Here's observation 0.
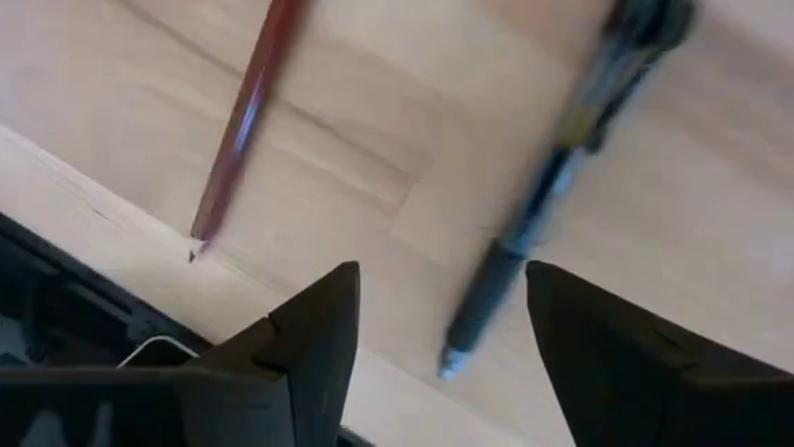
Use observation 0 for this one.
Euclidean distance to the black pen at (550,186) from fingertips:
38 millimetres.
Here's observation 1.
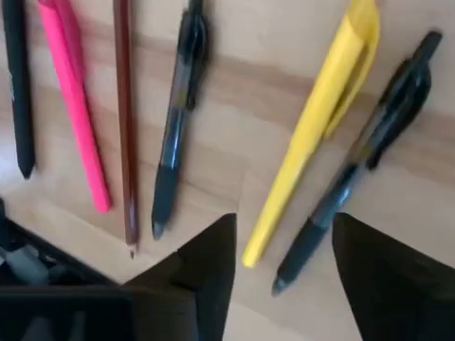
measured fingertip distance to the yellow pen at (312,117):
45 millimetres.
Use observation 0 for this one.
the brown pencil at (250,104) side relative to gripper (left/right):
Left.
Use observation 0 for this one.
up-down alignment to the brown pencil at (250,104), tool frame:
Up: 37 millimetres.
